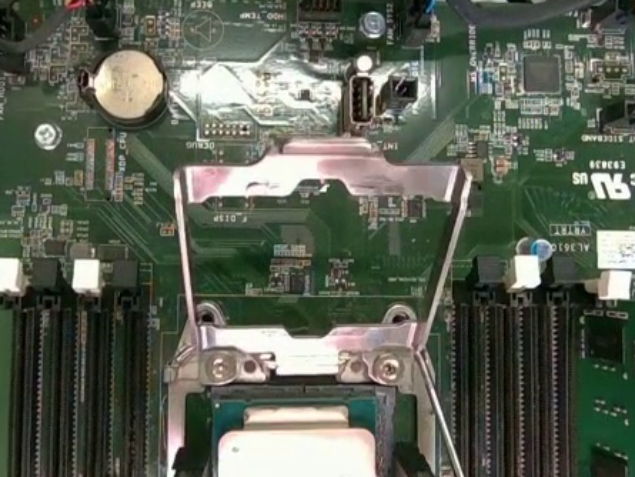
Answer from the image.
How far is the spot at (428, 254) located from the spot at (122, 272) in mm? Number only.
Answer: 87
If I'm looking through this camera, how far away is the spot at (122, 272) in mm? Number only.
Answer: 141
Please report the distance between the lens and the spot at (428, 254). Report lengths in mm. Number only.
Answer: 169
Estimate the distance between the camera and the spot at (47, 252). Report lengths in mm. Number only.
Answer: 155
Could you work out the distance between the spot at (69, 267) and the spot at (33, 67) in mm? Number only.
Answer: 59
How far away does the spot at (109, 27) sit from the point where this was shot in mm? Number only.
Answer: 156
